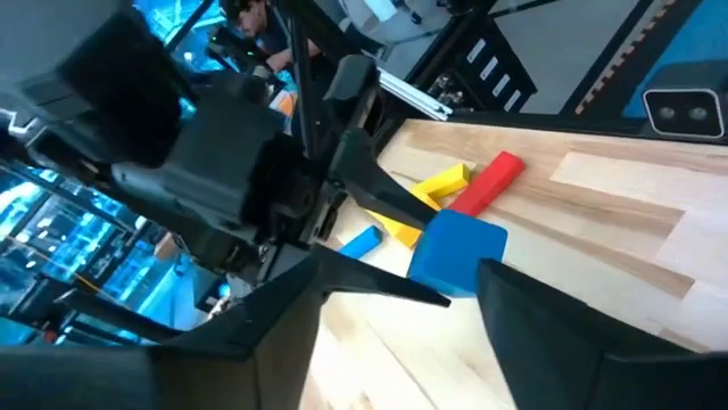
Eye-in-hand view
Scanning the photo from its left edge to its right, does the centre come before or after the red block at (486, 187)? before
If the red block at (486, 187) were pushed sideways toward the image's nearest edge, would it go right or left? right
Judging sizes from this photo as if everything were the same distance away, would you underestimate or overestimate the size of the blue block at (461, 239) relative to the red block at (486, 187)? overestimate
